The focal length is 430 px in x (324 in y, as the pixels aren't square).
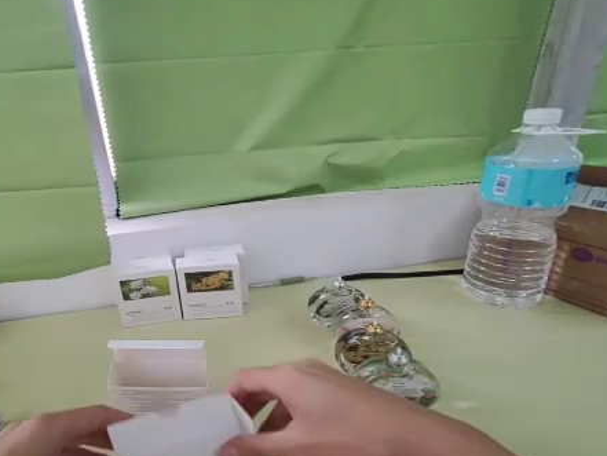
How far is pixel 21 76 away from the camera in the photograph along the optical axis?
1.364 feet

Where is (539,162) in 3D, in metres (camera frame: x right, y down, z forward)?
(0.244, -0.097, 0.537)

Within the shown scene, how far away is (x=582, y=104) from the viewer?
78.2cm

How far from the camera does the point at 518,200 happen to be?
54.9cm

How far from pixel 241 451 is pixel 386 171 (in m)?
0.611

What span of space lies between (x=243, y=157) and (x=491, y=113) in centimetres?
42.2

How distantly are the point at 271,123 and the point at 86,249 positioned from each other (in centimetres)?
36.3

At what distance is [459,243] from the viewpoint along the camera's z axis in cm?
75.4

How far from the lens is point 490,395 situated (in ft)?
1.592

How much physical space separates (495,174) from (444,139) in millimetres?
264

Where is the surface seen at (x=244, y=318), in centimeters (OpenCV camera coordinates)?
(-8.3, 15.9, 59.1)

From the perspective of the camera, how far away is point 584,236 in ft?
2.010

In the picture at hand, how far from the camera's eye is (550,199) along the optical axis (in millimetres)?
551

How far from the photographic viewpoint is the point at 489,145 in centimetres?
81.5

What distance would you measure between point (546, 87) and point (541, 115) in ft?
0.935

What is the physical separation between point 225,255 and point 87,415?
32.2cm

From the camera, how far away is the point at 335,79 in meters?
0.647

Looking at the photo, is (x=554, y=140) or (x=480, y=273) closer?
(x=554, y=140)

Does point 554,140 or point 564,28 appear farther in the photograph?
point 564,28

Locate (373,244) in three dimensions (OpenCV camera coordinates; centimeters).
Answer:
(9.5, 3.0, 69.6)
